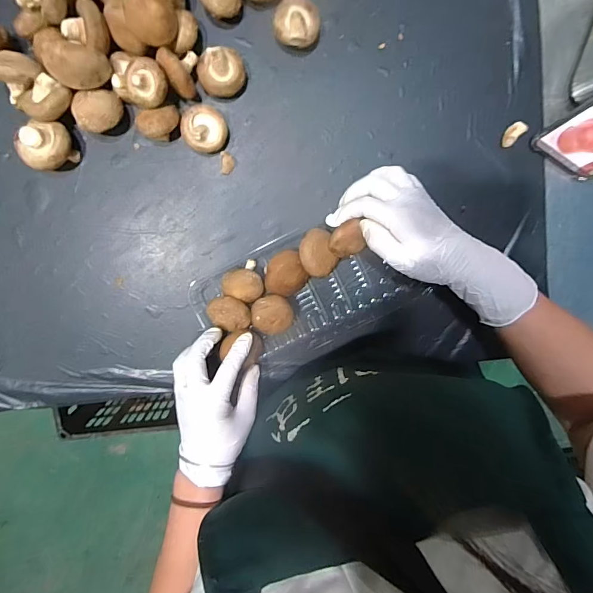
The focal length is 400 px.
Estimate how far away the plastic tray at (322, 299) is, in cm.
41.1
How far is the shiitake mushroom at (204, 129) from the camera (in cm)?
38.4
